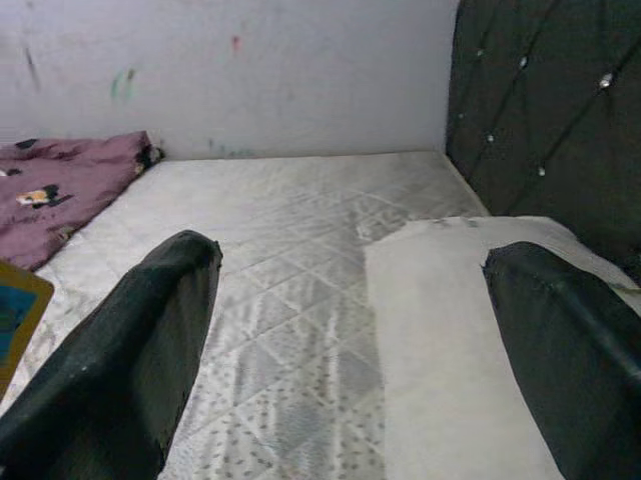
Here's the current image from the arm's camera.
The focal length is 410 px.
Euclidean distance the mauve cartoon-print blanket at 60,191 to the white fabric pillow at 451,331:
125.8 cm
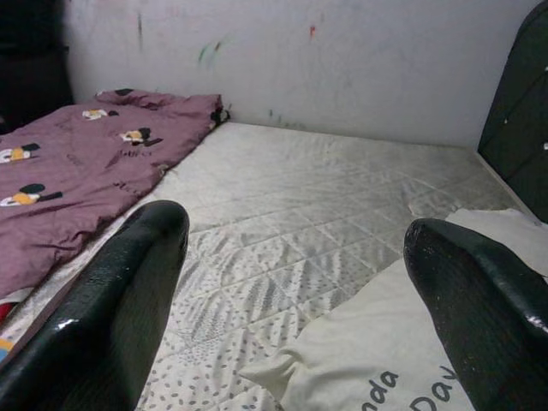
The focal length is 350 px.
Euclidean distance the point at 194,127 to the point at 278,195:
57.2 cm
